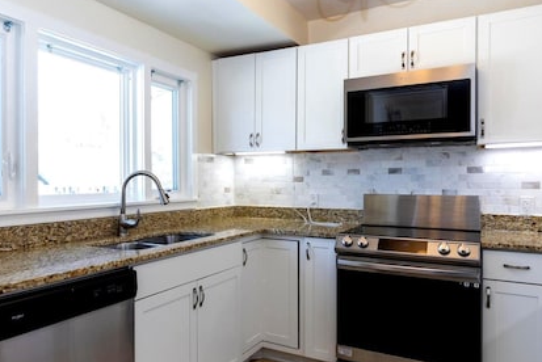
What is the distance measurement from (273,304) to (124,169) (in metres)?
1.32

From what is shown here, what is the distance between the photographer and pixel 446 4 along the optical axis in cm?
288

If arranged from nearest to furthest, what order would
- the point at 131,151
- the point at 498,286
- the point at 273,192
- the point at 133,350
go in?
the point at 133,350 → the point at 498,286 → the point at 131,151 → the point at 273,192

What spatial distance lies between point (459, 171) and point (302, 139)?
1.06 metres

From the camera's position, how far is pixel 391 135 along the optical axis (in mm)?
2579

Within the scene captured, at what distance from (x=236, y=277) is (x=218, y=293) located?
21cm

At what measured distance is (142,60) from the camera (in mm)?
2554

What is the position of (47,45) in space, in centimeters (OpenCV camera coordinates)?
(-117, -71, 205)

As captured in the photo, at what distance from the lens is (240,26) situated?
106 inches

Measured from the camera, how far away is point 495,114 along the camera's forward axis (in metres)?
2.46

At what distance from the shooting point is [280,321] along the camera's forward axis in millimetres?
2703

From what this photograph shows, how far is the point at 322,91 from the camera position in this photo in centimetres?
291

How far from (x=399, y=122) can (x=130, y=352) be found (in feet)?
6.46

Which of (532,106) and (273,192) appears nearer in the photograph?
(532,106)

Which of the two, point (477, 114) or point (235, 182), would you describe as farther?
point (235, 182)

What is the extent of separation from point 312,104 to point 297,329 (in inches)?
60.8

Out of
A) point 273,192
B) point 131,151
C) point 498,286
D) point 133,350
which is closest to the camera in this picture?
point 133,350

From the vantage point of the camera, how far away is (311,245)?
8.58 feet

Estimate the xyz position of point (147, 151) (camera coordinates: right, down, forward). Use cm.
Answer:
(-80, -19, 258)

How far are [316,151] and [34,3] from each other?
197cm

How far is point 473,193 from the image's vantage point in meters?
2.76

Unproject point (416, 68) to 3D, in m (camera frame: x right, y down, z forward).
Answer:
(0.91, -0.71, 2.64)

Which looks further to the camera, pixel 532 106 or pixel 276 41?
pixel 276 41
